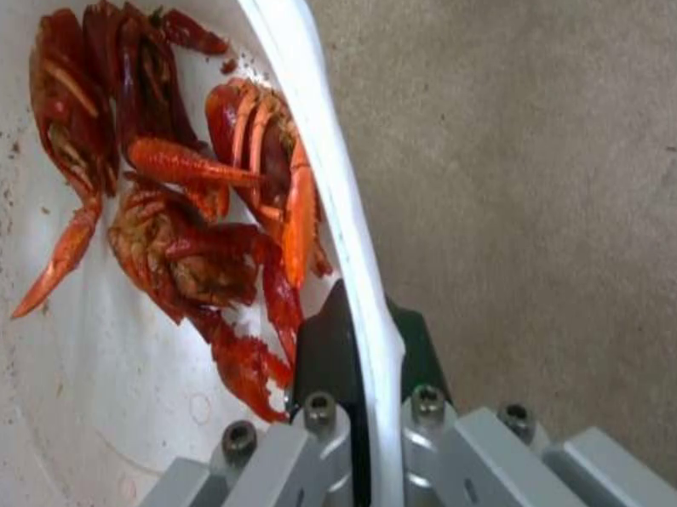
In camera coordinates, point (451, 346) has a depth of 782mm.
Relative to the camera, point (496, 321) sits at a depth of 746mm.
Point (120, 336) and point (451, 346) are 668mm apart.
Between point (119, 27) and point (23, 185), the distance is 83mm.
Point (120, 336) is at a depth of 207mm.
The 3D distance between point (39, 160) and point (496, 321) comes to 709mm.
